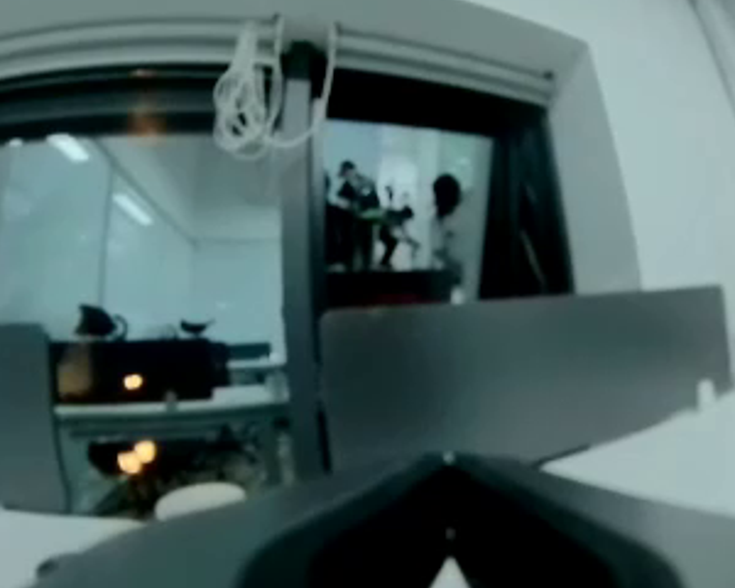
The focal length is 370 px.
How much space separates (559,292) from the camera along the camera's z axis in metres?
1.005

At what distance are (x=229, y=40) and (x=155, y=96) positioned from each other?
0.419 metres

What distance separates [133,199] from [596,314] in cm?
134.3

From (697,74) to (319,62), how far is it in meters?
1.523

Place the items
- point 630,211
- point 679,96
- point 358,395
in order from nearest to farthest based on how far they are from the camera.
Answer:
point 358,395 → point 630,211 → point 679,96

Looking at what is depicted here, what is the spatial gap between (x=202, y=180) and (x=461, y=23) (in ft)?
2.965

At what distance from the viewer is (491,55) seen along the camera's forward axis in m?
0.908

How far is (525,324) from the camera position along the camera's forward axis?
47.4 cm

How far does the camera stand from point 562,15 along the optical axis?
0.814m

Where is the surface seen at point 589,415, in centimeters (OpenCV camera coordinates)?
(32.4, 18.9, 47.4)

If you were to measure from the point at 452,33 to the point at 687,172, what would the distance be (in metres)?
0.853

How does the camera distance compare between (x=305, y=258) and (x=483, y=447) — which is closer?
(x=483, y=447)

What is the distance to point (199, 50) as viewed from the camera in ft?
2.547

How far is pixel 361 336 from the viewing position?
44.6cm

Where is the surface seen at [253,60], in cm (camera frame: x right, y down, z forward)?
(-28.1, -52.9, 76.6)

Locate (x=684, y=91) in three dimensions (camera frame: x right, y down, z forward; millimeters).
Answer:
(1151, -768, 940)

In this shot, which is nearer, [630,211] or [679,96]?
[630,211]

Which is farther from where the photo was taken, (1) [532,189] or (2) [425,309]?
(1) [532,189]

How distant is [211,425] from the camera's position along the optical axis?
1.258 meters

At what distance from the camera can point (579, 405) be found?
18.65 inches

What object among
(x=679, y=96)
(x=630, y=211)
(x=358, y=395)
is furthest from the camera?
(x=679, y=96)

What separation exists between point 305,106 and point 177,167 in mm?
532

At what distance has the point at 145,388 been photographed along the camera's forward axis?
124.1 cm
